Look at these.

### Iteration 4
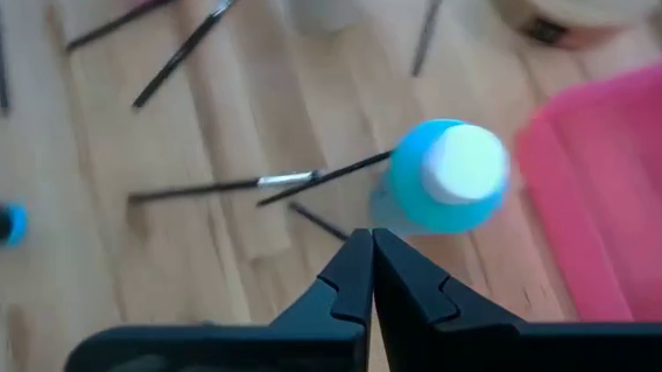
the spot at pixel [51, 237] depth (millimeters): 299
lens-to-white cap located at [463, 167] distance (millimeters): 132
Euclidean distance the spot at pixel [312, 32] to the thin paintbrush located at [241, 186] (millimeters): 141
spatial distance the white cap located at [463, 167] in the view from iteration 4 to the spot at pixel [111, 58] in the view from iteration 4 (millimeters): 312

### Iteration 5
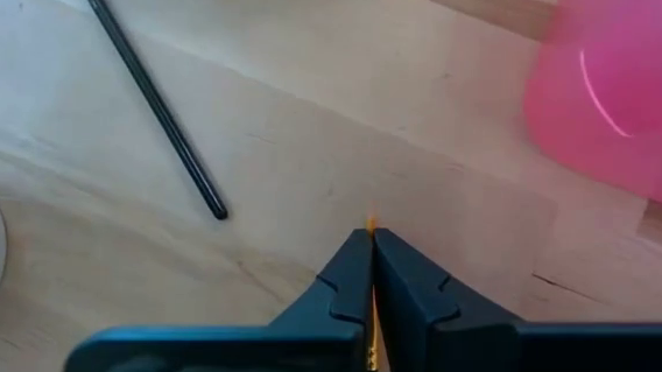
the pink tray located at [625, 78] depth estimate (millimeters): 105
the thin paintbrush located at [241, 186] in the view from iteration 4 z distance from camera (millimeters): 298

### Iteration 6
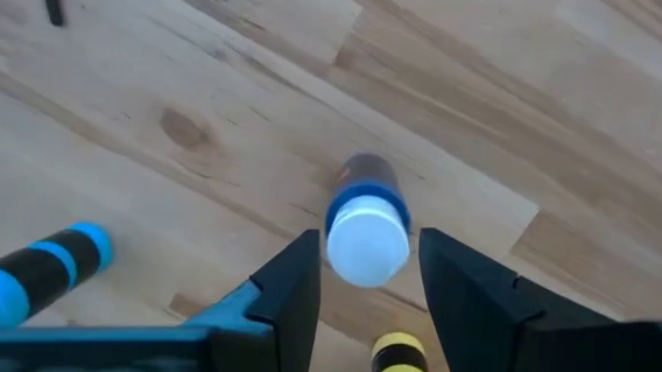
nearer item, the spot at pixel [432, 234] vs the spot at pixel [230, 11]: spot at pixel [432, 234]
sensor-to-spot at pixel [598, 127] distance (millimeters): 204
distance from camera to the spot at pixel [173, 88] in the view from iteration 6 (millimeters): 217
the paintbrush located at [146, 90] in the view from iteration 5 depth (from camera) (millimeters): 119
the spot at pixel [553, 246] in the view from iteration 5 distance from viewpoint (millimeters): 108
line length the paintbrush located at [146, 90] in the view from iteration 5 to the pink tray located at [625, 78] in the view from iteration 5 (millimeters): 144
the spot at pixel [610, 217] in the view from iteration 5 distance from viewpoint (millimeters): 107
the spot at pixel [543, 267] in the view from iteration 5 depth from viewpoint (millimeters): 108
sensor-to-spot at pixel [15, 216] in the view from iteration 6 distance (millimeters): 246
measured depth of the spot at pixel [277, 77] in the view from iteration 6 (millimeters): 211
